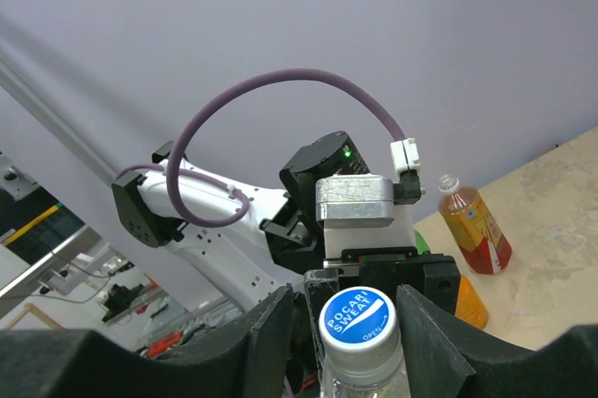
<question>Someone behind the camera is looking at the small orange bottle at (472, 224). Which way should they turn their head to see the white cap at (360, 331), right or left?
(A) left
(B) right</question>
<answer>A</answer>
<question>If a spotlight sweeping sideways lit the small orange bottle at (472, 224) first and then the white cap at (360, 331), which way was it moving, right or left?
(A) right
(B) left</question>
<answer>B</answer>
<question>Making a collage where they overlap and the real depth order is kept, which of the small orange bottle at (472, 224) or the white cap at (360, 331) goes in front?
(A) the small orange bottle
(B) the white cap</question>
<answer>B</answer>
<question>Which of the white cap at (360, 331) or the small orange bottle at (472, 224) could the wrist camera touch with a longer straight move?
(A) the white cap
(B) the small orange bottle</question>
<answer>B</answer>
